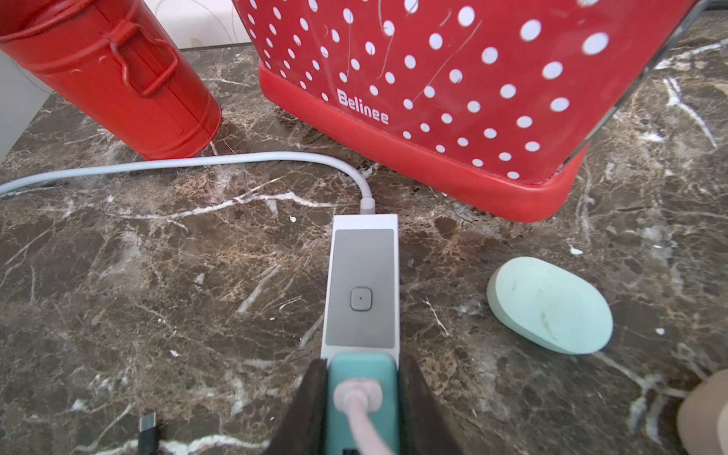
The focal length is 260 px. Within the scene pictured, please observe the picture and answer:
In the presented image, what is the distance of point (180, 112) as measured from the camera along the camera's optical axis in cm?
22.5

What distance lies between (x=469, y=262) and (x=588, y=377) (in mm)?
86

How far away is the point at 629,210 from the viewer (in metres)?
0.18

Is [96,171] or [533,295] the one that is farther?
[96,171]

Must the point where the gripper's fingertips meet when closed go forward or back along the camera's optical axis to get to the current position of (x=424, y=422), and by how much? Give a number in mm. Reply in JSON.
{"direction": "back", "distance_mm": 32}

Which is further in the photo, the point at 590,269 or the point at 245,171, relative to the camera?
the point at 245,171

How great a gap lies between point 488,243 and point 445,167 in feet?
0.20

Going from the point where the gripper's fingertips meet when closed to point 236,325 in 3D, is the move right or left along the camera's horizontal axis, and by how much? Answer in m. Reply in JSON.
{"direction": "left", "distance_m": 0.091}

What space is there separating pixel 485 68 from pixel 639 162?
0.18m

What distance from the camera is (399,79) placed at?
14.1cm

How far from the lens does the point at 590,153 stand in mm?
200

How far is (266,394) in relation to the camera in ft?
0.54

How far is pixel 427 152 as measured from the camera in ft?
0.56

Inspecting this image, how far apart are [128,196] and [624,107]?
451 millimetres

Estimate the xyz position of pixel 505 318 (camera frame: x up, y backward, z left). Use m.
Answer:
(-0.050, -0.148, -0.083)

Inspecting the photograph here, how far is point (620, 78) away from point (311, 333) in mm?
194

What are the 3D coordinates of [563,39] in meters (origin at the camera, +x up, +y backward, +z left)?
(0.062, -0.090, -0.071)

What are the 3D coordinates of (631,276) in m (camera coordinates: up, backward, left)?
(-0.031, -0.163, -0.173)

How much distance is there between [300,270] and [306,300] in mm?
22

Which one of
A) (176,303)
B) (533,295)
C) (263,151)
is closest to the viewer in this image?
(533,295)

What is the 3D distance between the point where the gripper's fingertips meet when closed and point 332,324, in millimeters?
53

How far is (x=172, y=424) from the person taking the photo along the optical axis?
6.45 inches

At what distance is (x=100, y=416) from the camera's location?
17.1 centimetres

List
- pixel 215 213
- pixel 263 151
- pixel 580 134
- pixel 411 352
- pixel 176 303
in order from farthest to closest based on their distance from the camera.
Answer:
pixel 263 151 > pixel 215 213 > pixel 176 303 > pixel 411 352 > pixel 580 134

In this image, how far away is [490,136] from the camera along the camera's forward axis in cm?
13.7

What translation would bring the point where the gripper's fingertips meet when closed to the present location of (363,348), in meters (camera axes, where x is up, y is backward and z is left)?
(-0.011, -0.042, 0.000)

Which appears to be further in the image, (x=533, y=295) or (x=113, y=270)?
(x=113, y=270)
